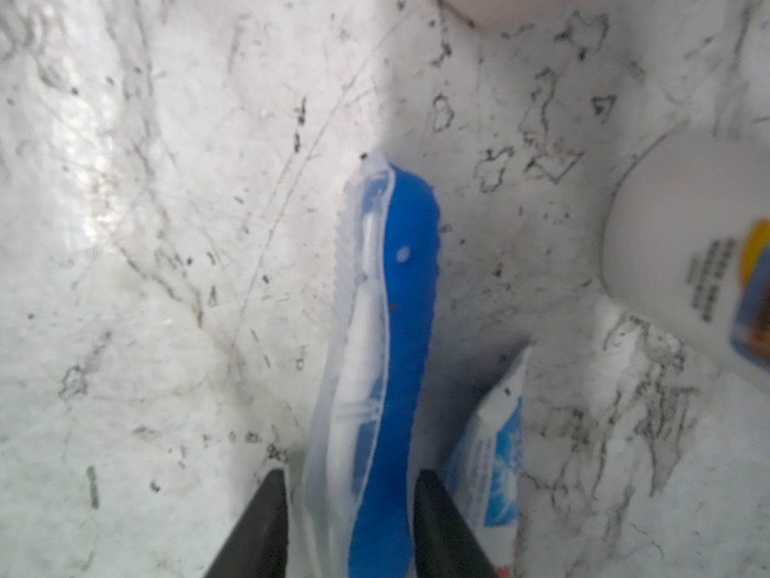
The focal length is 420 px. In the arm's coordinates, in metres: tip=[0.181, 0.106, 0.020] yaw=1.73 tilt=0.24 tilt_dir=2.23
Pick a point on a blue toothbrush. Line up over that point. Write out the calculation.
Blue toothbrush: pixel (379, 349)
Spot straight below the gripper: (356, 498)
Error right in the image ≈ 0.003 m
Error up in the image ≈ 0.038 m
Image right, in the arm's axes = (cos(yaw), sin(yaw)) = (cos(1.73), sin(1.73)) = (-0.159, 0.987)
Image up, in the arm's axes = (-sin(yaw), cos(yaw)) = (-0.987, -0.159)
Move = error right · image right + error up · image up = 0.003 · (-0.159, 0.987) + 0.038 · (-0.987, -0.159) = (-0.038, -0.003) m
Target = tip + move = (0.181, 0.106) + (-0.038, -0.003) = (0.143, 0.103) m
Distance to move = √((-0.038)² + (-0.003)²) = 0.038 m
Lined up before the move (within 0.02 m)? 0.038 ≥ 0.02, so no
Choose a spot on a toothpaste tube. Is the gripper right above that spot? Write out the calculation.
Toothpaste tube: pixel (490, 448)
Spot straight below the gripper: (356, 498)
Error right in the image ≈ 0.029 m
Error up in the image ≈ 0.014 m
Image right, in the arm's axes = (cos(yaw), sin(yaw)) = (cos(1.73), sin(1.73)) = (-0.159, 0.987)
Image up, in the arm's axes = (-sin(yaw), cos(yaw)) = (-0.987, -0.159)
Move = error right · image right + error up · image up = 0.029 · (-0.159, 0.987) + 0.014 · (-0.987, -0.159) = (-0.018, 0.026) m
Target = tip + move = (0.181, 0.106) + (-0.018, 0.026) = (0.163, 0.132) m
Distance to move = √((-0.018)² + 0.026²) = 0.032 m
Lined up (within 0.02 m)? 0.032 ≥ 0.02, so no
